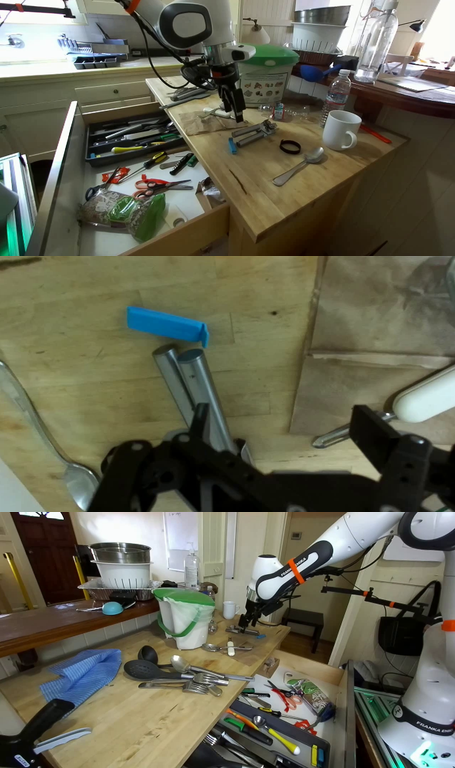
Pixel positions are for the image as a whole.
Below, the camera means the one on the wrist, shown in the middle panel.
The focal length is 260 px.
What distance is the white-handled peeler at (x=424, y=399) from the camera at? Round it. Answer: I'd say 19 cm.
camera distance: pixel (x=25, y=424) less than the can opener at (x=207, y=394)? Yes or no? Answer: no
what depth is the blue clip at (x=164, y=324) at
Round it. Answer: Close to 18 cm.
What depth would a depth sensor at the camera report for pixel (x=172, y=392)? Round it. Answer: That's 21 cm.
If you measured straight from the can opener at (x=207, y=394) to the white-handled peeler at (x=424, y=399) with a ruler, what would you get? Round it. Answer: Best guess: 16 cm.
